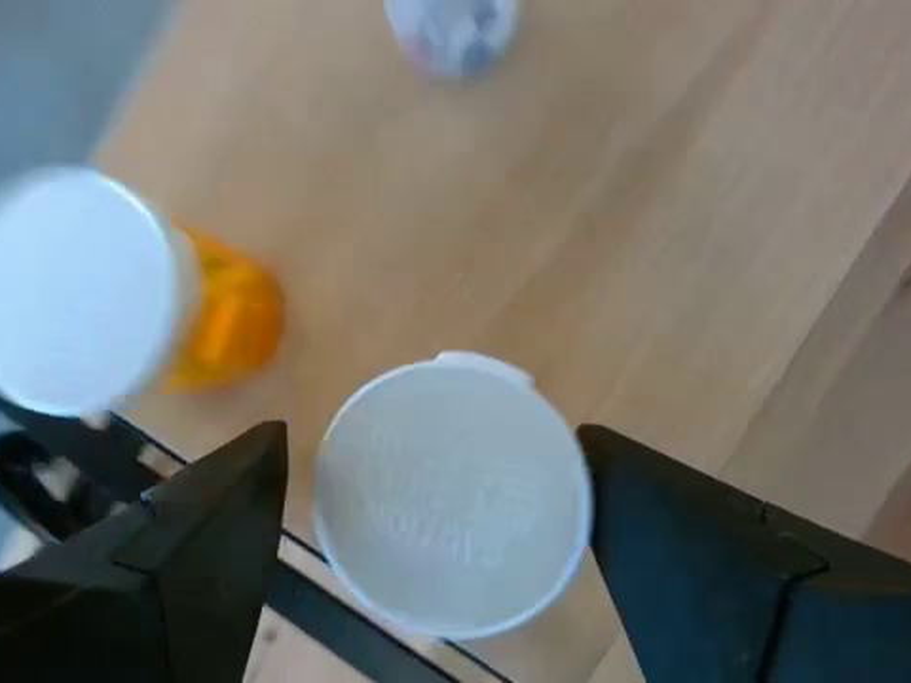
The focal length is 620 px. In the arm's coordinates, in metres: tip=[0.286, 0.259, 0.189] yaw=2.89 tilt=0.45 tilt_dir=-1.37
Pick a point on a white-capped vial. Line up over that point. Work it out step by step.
White-capped vial: at (454, 496)
Where the gripper would land: (444, 453)
Error right in the image ≈ 0.003 m
Error up in the image ≈ -0.004 m
Image right, in the arm's axes = (cos(yaw), sin(yaw)) = (cos(2.89), sin(2.89)) = (-0.969, 0.249)
Image up, in the arm's axes = (-sin(yaw), cos(yaw)) = (-0.249, -0.969)
Move = error right × image right + error up × image up = 0.003 × (-0.969, 0.249) + (-0.004) × (-0.249, -0.969) = (-0.002, 0.005) m
Target = tip + move = (0.286, 0.259) + (-0.002, 0.005) = (0.284, 0.264) m
Length of the move = √((-0.002)² + 0.005²) = 0.005 m
Already lined up (within 0.02 m)? 0.005 < 0.02, so yes
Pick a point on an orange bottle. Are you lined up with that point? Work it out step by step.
Orange bottle: at (109, 293)
Where the gripper would land: (444, 453)
Error right in the image ≈ -0.058 m
Error up in the image ≈ 0.028 m
Image right, in the arm's axes = (cos(yaw), sin(yaw)) = (cos(2.89), sin(2.89)) = (-0.969, 0.249)
Image up, in the arm's axes = (-sin(yaw), cos(yaw)) = (-0.249, -0.969)
Move = error right × image right + error up × image up = -0.058 × (-0.969, 0.249) + 0.028 × (-0.249, -0.969) = (0.049, -0.042) m
Target = tip + move = (0.286, 0.259) + (0.049, -0.042) = (0.335, 0.217) m
Length of the move = √(0.049² + (-0.042)²) = 0.065 m
Lined up (within 0.02 m)? 0.065 ≥ 0.02, so no
